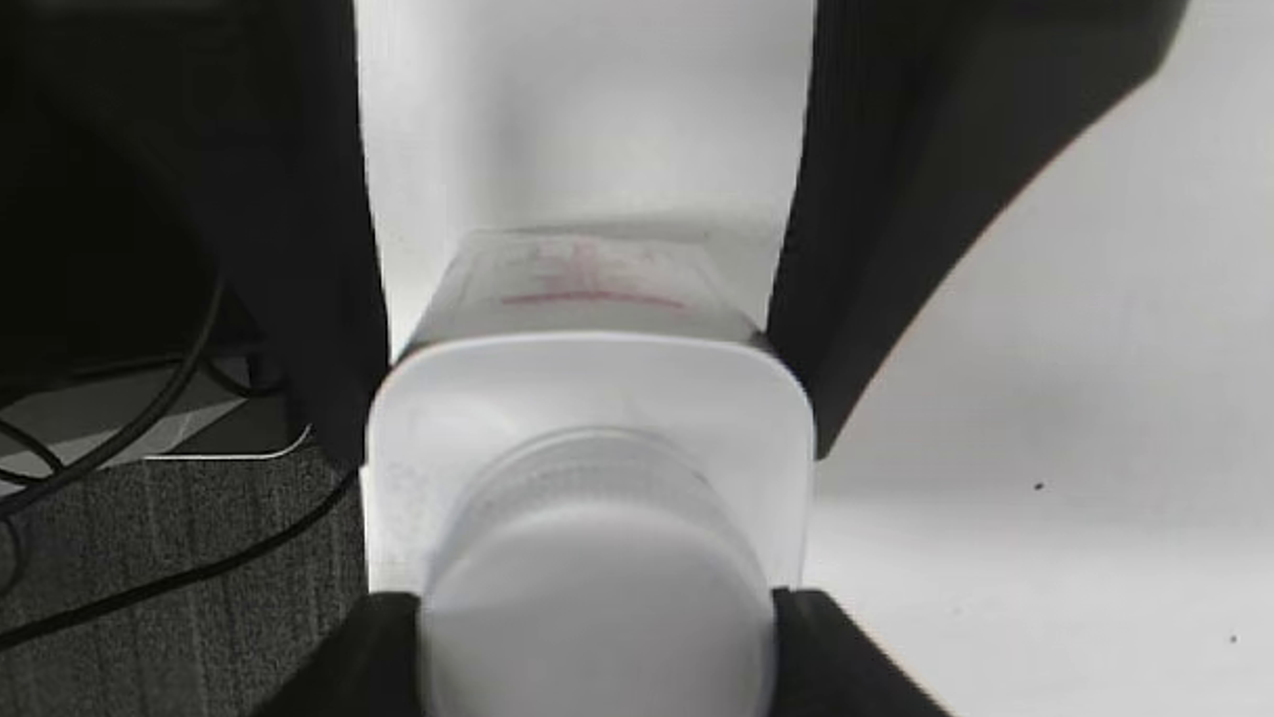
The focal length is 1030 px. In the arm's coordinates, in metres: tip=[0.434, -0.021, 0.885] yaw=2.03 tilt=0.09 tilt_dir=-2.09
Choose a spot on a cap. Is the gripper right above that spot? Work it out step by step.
Cap: pixel (598, 674)
Where the gripper would land: (598, 670)
Error right in the image ≈ 0.000 m
Error up in the image ≈ 0.005 m
Image right, in the arm's axes = (cos(yaw), sin(yaw)) = (cos(2.03), sin(2.03)) = (-0.443, 0.896)
Image up, in the arm's axes = (-sin(yaw), cos(yaw)) = (-0.896, -0.443)
Move = error right × image right + error up × image up = 0.000 × (-0.443, 0.896) + 0.005 × (-0.896, -0.443) = (-0.004, -0.002) m
Goal = tip + move = (0.434, -0.021) + (-0.004, -0.002) = (0.430, -0.023) m
Length of the move = √((-0.004)² + (-0.002)²) = 0.004 m
Lined up (within 0.02 m)? 0.004 < 0.02, so yes
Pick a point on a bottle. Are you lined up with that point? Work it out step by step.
Bottle: pixel (594, 388)
Where the gripper would land: (598, 670)
Error right in the image ≈ -0.001 m
Error up in the image ≈ 0.030 m
Image right, in the arm's axes = (cos(yaw), sin(yaw)) = (cos(2.03), sin(2.03)) = (-0.443, 0.896)
Image up, in the arm's axes = (-sin(yaw), cos(yaw)) = (-0.896, -0.443)
Move = error right × image right + error up × image up = -0.001 × (-0.443, 0.896) + 0.030 × (-0.896, -0.443) = (-0.026, -0.014) m
Goal = tip + move = (0.434, -0.021) + (-0.026, -0.014) = (0.408, -0.035) m
Length of the move = √((-0.026)² + (-0.014)²) = 0.030 m
Lined up (within 0.02 m)? 0.030 ≥ 0.02, so no
